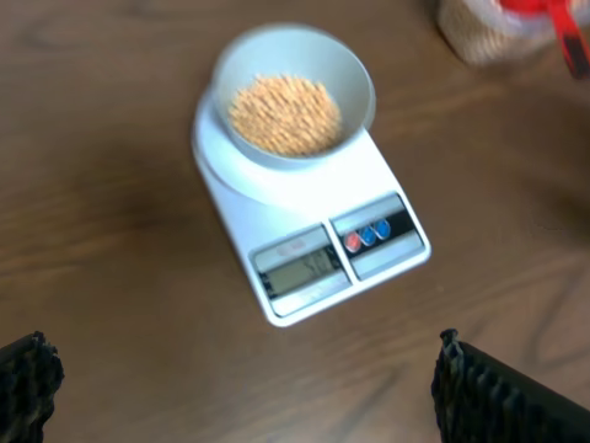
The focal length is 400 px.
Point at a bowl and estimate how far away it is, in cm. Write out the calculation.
Position in the image: (287, 48)
Endpoints: (254, 29), (329, 156)
Span in pixels = sqrt((329 - 254)^2 + (156 - 29)^2) = 147 px
Physical span: about 11.6 cm
Depth = focal length * physical span / span in pixels = 400 * 11.6 / 147 = 31.6 cm
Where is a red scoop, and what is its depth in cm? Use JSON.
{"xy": [579, 59], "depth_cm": 32.8}
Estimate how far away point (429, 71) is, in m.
0.42
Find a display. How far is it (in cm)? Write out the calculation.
Position in the image: (311, 266)
Endpoints: (269, 285), (331, 258)
Span in pixels = sqrt((331 - 269)^2 + (285 - 258)^2) = 68 px
Physical span: about 5.5 cm
Depth = focal length * physical span / span in pixels = 400 * 5.5 / 68 = 32.4 cm
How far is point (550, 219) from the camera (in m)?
0.37
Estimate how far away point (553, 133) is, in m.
0.40
